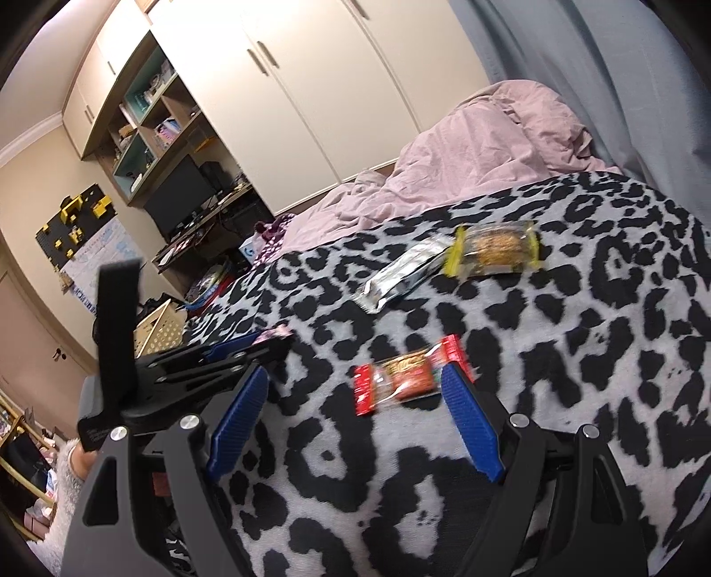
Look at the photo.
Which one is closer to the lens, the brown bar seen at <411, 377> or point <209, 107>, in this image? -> brown bar seen at <411, 377>
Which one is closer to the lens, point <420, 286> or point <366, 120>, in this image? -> point <420, 286>
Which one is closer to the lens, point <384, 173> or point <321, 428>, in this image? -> point <321, 428>
